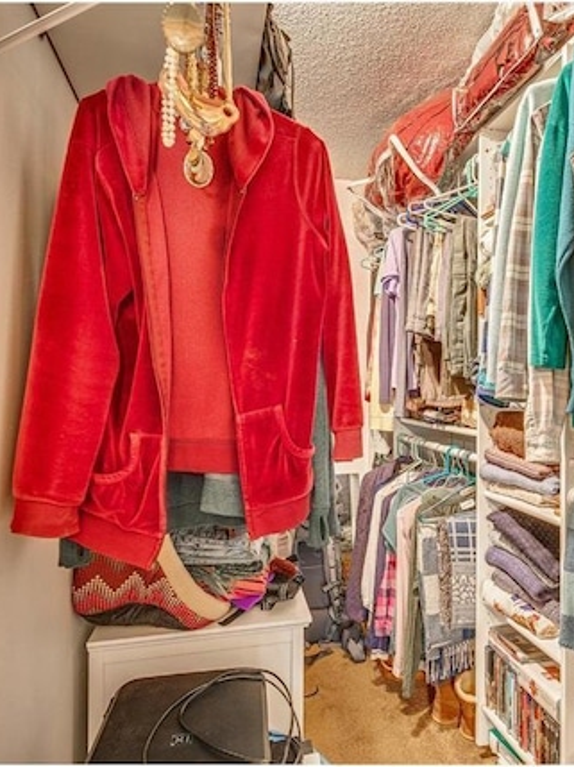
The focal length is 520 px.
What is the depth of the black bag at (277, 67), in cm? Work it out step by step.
Edge pixels: (273, 5), (273, 108)
Physical span ≈ 20.9 cm
Span in the image = 108 − 5 = 103 px
Distance = focal length × physical span ÷ span in the image = 520 × 20.9 ÷ 103 = 105.5 cm
